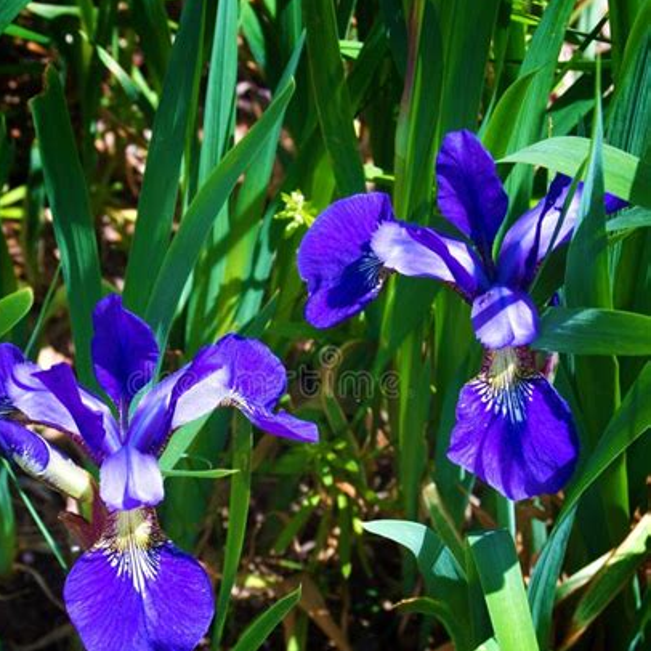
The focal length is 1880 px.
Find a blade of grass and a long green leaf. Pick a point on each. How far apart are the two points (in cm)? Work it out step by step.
Blade of grass: at (169, 143), depth ≈ 43.8 cm
Long green leaf: at (69, 215), depth ≈ 44.4 cm
Gap across the image ≈ 2.9 cm
Depth gap = 44.4 - 43.8 = 0.6 cm
Straight-line distance = √(gap across the image² + depth gap²) = √(2.9² + 0.6²) = 3.0 cm
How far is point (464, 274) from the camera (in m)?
0.424
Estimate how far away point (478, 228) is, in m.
0.429
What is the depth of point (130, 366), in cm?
41.6
